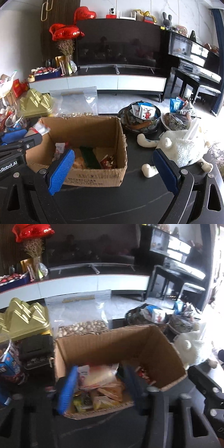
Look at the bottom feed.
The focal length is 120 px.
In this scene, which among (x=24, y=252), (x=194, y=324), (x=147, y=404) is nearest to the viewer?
(x=147, y=404)

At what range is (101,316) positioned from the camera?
0.400 metres

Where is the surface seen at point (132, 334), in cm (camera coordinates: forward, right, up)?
(27.5, 4.8, 0.2)

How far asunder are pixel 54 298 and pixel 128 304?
1242mm

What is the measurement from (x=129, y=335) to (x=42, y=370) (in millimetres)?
253

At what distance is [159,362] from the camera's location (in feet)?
0.898

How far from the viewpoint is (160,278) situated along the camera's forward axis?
1.734m

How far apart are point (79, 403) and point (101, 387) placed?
0.228 feet

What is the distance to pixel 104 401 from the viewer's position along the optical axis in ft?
0.792

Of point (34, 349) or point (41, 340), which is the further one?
point (41, 340)

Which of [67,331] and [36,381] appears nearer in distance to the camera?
[36,381]

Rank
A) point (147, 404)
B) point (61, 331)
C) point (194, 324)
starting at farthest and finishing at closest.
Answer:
1. point (194, 324)
2. point (61, 331)
3. point (147, 404)

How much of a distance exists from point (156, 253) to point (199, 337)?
1253mm

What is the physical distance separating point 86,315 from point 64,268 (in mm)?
1209

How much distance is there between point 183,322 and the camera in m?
0.459

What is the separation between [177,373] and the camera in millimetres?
213

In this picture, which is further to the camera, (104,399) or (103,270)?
(103,270)

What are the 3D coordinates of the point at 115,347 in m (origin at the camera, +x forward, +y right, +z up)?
(0.290, 0.008, -0.030)

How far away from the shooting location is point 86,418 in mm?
234

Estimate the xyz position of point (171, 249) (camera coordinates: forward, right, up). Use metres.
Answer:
(1.204, 0.919, 1.282)

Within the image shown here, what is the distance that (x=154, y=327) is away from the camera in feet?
0.898

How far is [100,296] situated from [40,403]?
0.332m

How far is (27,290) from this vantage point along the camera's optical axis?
36.02 inches
